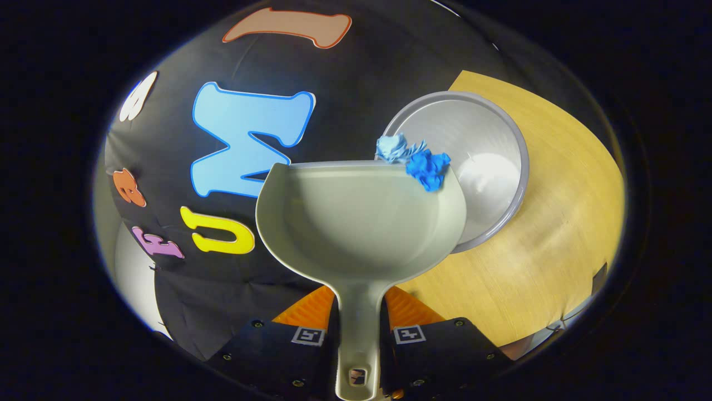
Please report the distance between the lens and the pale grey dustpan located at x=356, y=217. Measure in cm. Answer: It's roughly 17 cm from the lens.
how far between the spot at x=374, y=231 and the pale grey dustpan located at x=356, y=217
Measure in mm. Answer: Approximately 22 mm.
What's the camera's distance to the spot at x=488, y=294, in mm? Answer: Around 308 mm.
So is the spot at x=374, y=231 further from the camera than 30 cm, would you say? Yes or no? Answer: no
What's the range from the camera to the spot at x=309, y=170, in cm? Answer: Maybe 18 cm.
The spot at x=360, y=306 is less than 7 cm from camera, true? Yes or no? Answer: no
